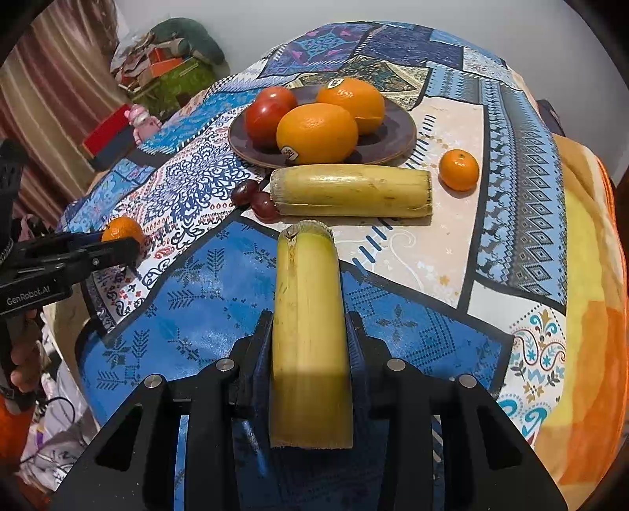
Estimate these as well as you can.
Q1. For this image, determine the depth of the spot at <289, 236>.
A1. 12.6 centimeters

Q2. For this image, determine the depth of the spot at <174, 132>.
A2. 31.3 centimeters

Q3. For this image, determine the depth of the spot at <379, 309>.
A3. 12.6 centimeters

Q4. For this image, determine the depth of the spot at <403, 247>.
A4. 14.6 centimeters

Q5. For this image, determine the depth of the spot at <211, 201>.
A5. 18.8 centimeters

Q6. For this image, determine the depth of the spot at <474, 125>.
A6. 18.4 centimeters

